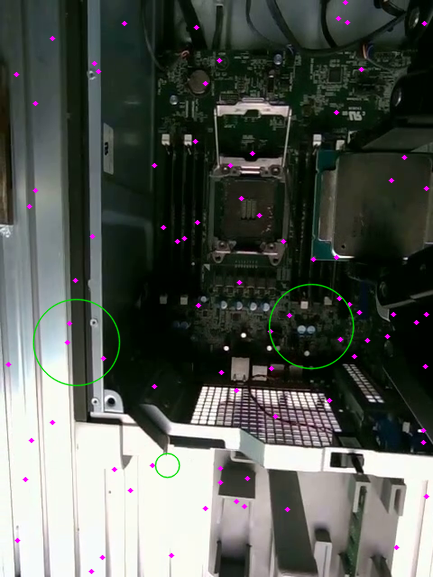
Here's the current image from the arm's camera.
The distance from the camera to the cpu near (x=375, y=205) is 14.8 cm.
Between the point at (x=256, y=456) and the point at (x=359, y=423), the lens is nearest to the point at (x=256, y=456).
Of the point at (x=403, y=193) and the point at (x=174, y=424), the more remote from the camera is the point at (x=174, y=424).
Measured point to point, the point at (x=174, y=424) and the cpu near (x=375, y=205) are 17.9 cm apart.
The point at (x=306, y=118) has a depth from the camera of 31.9 cm.
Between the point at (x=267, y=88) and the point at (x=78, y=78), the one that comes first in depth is the point at (x=78, y=78).
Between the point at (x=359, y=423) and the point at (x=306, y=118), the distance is 25.9 cm.
